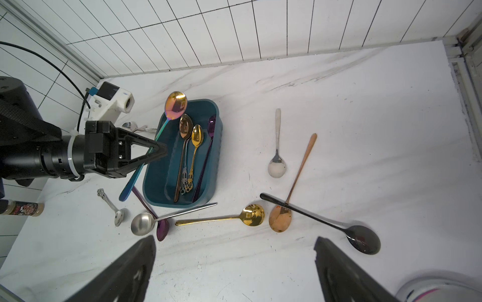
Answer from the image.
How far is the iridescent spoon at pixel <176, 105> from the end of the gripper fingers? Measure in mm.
It measures 297 mm.
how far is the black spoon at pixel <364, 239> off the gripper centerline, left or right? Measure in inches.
Should be 8.4 in to the right.
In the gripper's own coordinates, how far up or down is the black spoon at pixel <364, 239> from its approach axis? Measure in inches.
For the arm to point straight at the black spoon at pixel <364, 239>, its up/down shift in gripper coordinates is 6.3 in down.
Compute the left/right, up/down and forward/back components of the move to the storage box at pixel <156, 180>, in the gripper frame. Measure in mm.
In the tool frame, the offset from the fingertips to the storage box at pixel <156, 180> is 190 mm to the left, 153 mm down and 270 mm forward.
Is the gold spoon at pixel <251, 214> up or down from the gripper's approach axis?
In the tool frame, pointing straight at the gold spoon at pixel <251, 214> requires the gripper to move down.
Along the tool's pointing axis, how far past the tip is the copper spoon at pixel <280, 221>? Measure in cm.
About 16.3 cm.
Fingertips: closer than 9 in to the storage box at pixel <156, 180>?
No
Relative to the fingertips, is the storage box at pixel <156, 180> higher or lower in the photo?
In the photo, the storage box at pixel <156, 180> appears higher than the fingertips.
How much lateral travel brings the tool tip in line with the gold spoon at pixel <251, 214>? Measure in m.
Close to 0.032 m to the right.
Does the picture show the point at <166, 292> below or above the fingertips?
In the picture, the point at <166, 292> is below the fingertips.
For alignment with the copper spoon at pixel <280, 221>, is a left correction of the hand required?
No
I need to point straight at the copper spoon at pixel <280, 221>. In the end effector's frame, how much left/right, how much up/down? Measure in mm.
The gripper should go 84 mm to the right and 160 mm down.
